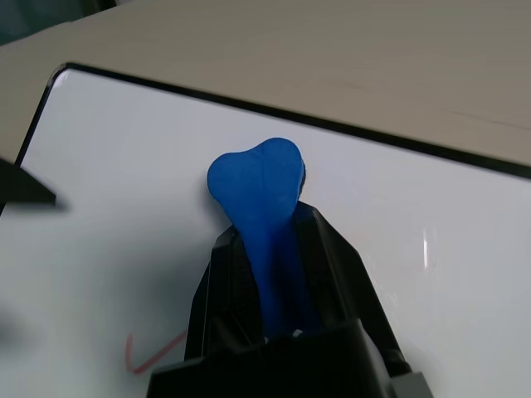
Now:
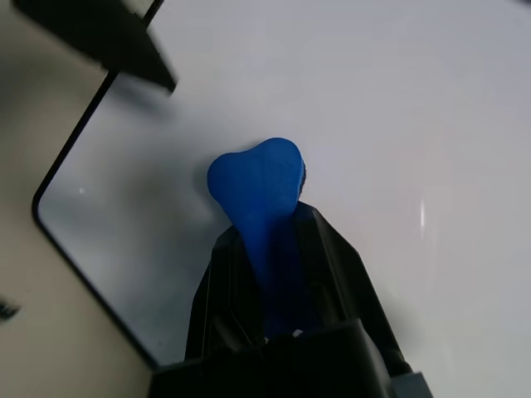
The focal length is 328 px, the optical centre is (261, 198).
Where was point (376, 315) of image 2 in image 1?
on the gripper
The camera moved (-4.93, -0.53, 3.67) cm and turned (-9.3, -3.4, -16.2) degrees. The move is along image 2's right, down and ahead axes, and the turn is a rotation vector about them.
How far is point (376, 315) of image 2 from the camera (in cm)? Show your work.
Match in image 1: it moves with the camera, so can't triangulate
Depth by eye ≈ 7.8 cm
